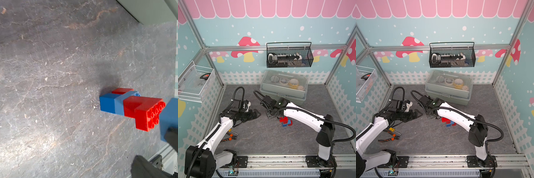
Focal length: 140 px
I wonder if the point at 118,102 is further away from the camera than the blue brick @ 177,116. (yes/no) -> yes
Tell me how far into the scene the point at 12,125 sits, measured from the camera. Tell me briefly. -> About 7.5 inches.
how far between the blue brick @ 177,116 and the point at 118,102
Tell me briefly. -> I get 6.0 inches.
Please determine whether the point at 111,82 is closer to the camera than the point at 33,14. (yes/no) -> no
